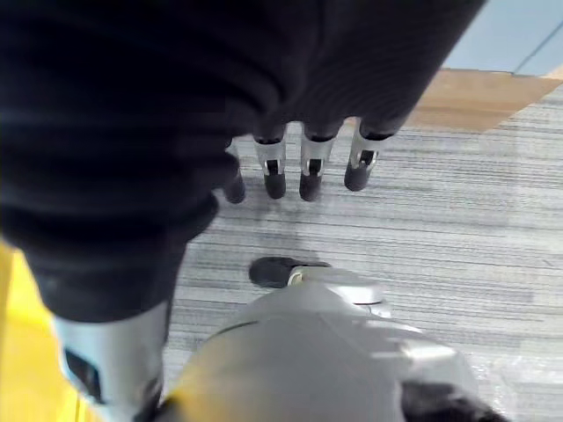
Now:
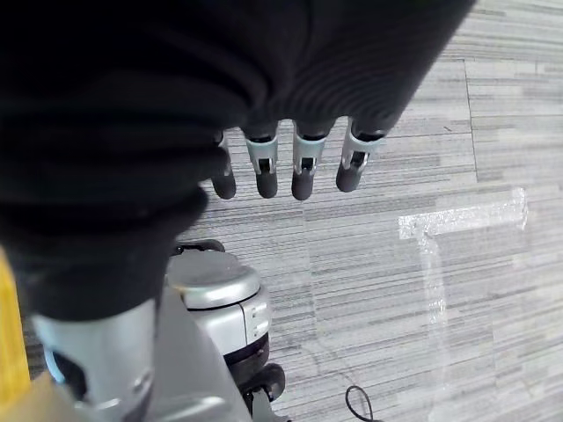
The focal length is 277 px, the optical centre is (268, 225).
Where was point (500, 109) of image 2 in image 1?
out of view
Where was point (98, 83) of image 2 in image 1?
on the gripper
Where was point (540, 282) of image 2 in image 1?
out of view
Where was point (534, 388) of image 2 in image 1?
out of view
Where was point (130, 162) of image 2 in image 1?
on the gripper
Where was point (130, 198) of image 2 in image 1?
on the gripper
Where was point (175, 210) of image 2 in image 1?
on the gripper
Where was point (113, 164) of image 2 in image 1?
on the gripper
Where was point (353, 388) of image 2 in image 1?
out of view
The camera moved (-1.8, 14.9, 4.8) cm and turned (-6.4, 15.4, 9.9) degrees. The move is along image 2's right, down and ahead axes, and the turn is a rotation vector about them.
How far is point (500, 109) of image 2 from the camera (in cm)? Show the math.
Same point in image 1: out of view, so can't triangulate
Depth by eye: about 70.6 cm
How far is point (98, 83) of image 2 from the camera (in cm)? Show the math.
Same point in image 1: it moves with the camera, so can't triangulate
Depth by eye: about 4.2 cm
